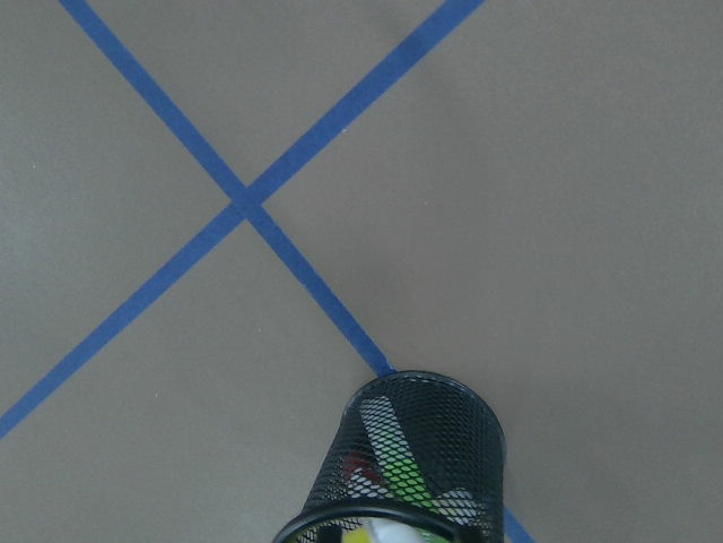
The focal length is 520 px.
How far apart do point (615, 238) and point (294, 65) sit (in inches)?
5.96

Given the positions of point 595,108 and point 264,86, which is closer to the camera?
point 595,108

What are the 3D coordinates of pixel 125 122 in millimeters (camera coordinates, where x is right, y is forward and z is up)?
(-110, 246, 71)

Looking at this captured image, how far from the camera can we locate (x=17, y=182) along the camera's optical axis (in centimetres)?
26.8

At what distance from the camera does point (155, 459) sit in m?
0.304

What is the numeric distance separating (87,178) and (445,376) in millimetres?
200

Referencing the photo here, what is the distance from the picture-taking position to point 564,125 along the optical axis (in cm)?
20.6

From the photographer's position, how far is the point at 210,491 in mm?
302

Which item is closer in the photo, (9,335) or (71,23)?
(71,23)

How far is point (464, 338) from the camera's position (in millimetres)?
241

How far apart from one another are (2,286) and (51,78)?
0.397ft

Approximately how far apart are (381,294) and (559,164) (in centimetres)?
9.4

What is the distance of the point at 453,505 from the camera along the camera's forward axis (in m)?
0.179

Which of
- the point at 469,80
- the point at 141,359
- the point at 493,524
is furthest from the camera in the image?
the point at 141,359

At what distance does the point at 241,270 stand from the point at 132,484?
0.161 m

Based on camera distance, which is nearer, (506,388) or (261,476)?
(506,388)

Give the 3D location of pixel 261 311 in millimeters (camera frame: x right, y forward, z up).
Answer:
(-50, 260, -19)

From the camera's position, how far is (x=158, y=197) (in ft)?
0.832

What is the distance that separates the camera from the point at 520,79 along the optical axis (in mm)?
205

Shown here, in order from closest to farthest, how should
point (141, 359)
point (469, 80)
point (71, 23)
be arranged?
point (469, 80) < point (71, 23) < point (141, 359)

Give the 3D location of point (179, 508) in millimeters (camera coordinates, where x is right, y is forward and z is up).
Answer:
(-109, 312, -140)

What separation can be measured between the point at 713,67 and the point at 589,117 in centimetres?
4.5

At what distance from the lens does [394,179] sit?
22.7cm
